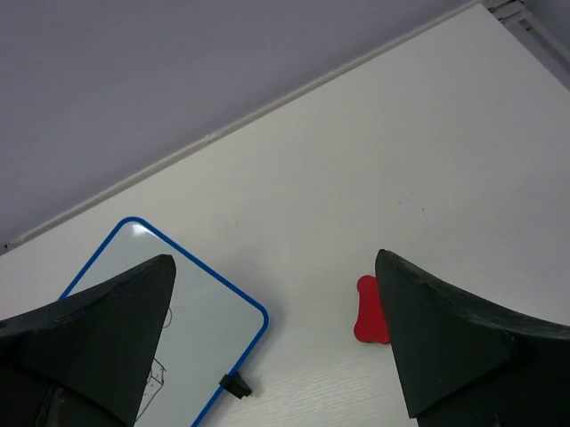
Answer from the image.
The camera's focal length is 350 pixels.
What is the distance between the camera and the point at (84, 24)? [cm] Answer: 46.3 cm
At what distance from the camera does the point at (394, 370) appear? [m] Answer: 0.367 m
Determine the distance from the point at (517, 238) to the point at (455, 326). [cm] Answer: 37.1 cm
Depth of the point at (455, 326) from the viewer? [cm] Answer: 7.9 cm
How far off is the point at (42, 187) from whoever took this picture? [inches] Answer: 27.7 in
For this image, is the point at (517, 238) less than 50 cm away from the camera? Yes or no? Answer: yes
